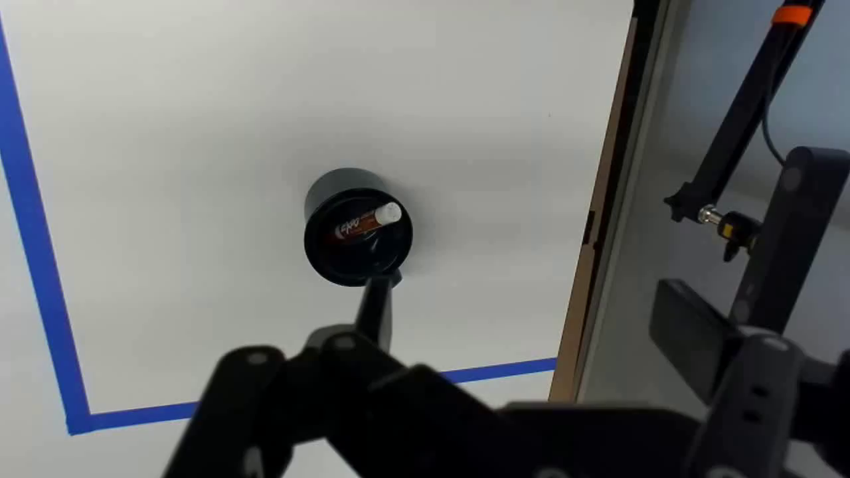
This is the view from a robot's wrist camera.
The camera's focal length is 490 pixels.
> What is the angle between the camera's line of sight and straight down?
28 degrees
